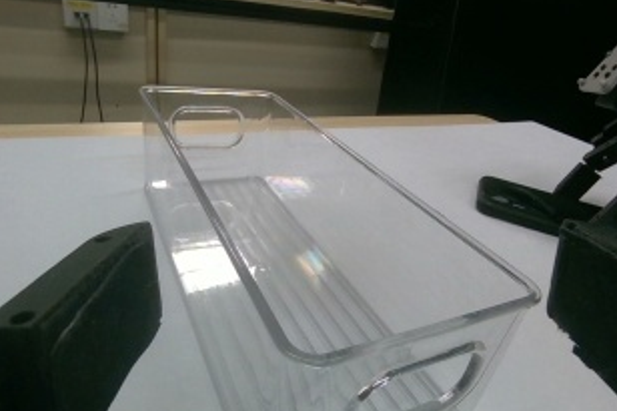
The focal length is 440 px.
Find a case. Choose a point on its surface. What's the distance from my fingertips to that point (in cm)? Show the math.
Where the fingertips would meet: at (348, 241), depth ≈ 11.4 cm
Case: at (355, 307), depth ≈ 24.1 cm
Ahead = object depth - fingertip depth = 24.1 - 11.4 = 12.7 cm
Right of the fingertips ≈ 1.5 cm
Down from the fingertips ≈ 4.5 cm
Distance = sqrt(ahead^2 + right^2 + down^2) = sqrt(12.7^2 + 1.5^2 + 4.5^2) = 13.6 cm
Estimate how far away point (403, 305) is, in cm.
21.6
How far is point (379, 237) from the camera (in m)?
0.228
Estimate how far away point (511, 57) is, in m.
1.412
